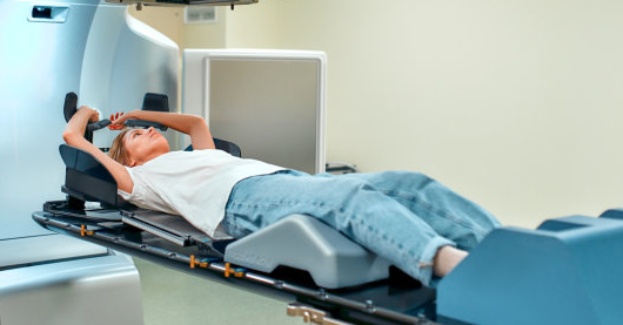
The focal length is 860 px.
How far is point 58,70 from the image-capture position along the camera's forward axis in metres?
2.51

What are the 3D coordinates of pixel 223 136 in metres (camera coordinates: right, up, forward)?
(-0.33, 0.10, 3.22)

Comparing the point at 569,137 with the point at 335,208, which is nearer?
the point at 335,208

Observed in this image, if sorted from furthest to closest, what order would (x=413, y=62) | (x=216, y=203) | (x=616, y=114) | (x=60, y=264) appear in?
(x=413, y=62), (x=616, y=114), (x=60, y=264), (x=216, y=203)

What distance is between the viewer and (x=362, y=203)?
60.1 inches

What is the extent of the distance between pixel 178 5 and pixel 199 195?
0.53m

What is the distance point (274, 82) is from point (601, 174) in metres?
1.42

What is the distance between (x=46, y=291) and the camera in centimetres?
223

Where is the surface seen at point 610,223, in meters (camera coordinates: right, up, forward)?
(0.44, -0.09, 1.28)

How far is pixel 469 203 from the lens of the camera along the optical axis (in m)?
1.63

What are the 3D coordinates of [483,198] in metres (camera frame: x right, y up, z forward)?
(0.79, -0.17, 3.99)

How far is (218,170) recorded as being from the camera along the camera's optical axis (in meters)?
2.09

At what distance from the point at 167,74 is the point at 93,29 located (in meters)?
0.31

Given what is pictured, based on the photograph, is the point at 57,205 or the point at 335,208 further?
the point at 57,205

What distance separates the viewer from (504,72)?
12.6 ft

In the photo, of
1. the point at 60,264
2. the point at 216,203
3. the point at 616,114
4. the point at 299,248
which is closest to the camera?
the point at 299,248

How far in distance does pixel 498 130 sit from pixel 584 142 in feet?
1.36

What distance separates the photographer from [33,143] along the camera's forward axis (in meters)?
2.48

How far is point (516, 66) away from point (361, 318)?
2.70m

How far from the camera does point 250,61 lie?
3.11 m

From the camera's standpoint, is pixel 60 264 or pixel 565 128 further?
pixel 565 128

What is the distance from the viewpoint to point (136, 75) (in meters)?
2.71

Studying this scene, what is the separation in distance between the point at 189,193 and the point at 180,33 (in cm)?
293
